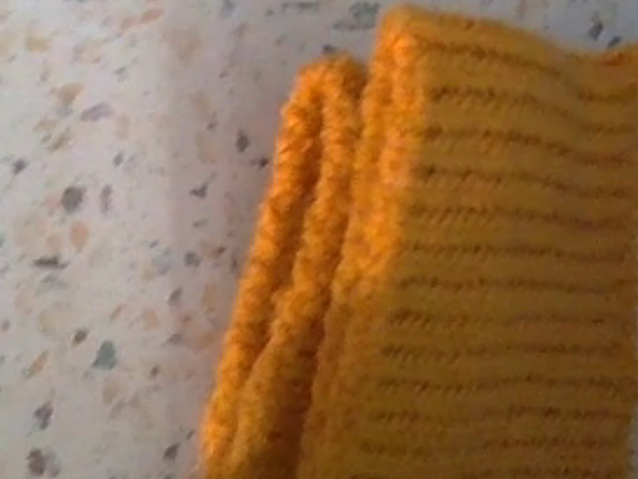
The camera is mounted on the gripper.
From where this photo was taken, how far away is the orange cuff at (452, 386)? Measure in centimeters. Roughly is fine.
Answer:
It's roughly 9 cm from the lens.
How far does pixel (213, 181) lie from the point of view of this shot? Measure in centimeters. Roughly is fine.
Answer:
It's roughly 10 cm from the lens.
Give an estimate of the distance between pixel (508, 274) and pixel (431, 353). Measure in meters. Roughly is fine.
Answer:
~0.01 m
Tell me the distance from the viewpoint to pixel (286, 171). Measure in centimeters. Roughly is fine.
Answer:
9 cm.
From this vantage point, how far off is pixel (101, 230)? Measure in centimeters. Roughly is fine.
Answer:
Pixel (101, 230) sits about 9 cm away.
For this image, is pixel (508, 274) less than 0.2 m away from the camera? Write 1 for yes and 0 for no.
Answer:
1
